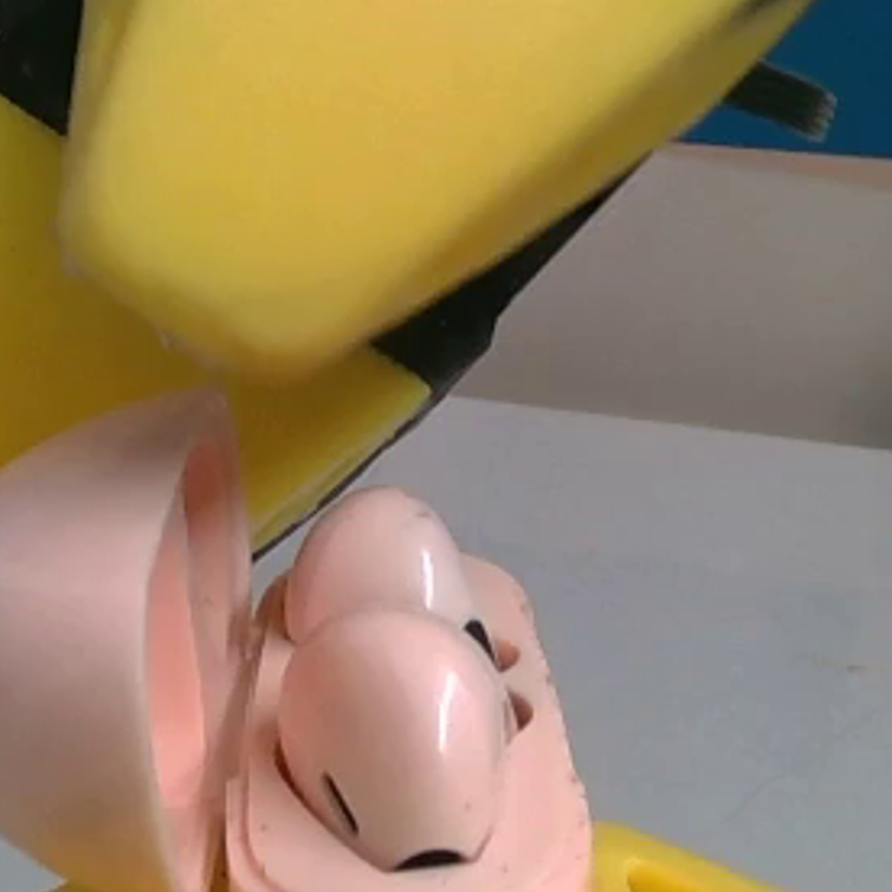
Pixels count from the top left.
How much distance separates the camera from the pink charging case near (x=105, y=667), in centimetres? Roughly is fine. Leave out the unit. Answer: 6
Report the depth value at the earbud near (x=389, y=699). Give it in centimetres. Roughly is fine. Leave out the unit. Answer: 7
